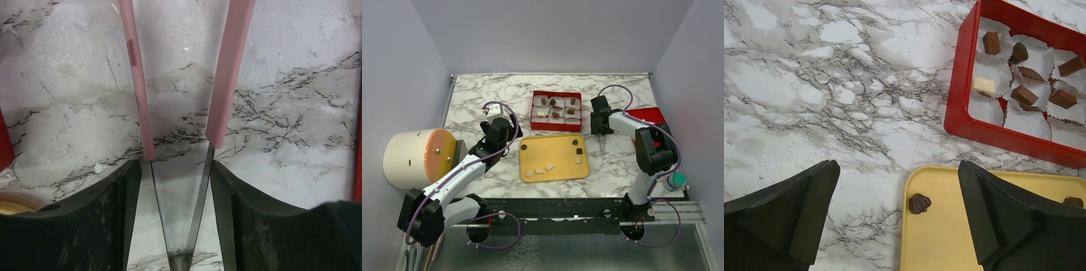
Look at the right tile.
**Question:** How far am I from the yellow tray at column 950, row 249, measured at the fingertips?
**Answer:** approximately 19.1 cm

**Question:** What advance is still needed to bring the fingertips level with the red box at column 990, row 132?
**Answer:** approximately 10.5 cm

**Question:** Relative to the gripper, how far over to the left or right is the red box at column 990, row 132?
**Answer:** right by 11.3 cm

